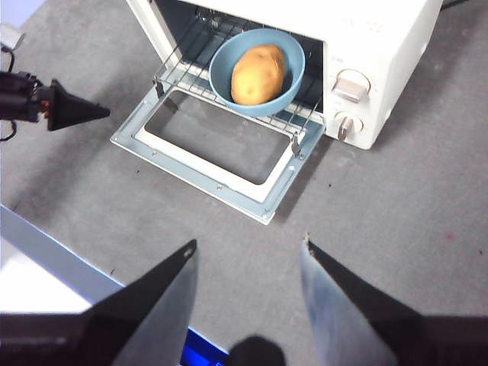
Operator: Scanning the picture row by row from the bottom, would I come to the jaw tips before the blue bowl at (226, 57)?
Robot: Yes
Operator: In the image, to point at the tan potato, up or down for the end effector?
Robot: Up
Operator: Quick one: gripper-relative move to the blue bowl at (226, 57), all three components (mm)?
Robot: 31 mm left, then 61 mm up, then 372 mm forward
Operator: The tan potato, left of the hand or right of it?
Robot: Right
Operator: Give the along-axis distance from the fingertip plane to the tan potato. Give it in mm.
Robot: 317 mm
